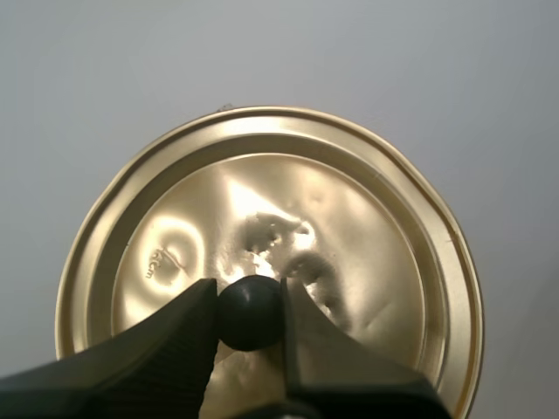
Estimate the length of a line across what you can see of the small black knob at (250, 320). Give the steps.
True span ≈ 2.5 cm
Opposite edges: (250, 276), (250, 350)
Span in pixels = 350 - 276 = 74 px
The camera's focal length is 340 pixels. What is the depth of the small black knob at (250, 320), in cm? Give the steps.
Distance = focal length * true span / span in pixels = 340 * 2.5 / 74 = 11.5 cm
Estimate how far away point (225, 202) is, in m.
0.145
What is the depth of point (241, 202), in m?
0.144
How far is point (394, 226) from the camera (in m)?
0.140
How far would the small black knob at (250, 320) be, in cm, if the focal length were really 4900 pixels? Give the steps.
Distance = focal length * true span / span in pixels = 4900 * 2.5 / 74 = 165.5 cm
